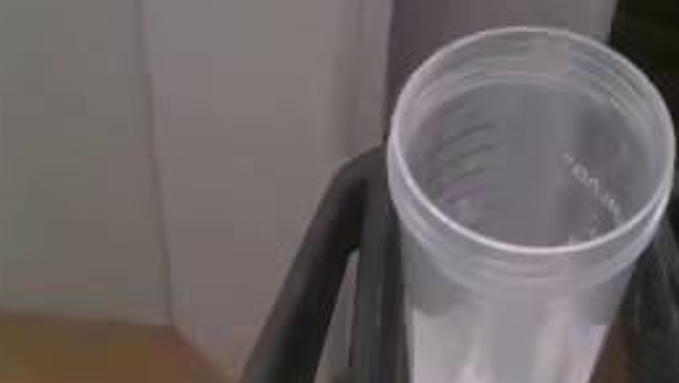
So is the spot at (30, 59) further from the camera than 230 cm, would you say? no
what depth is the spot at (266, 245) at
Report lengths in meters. 1.163 m
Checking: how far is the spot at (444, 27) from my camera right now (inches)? 41.6 in
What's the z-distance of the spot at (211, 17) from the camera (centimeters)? 104.7 cm
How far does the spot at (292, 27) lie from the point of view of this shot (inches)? 36.6 in
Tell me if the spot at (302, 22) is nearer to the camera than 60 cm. no
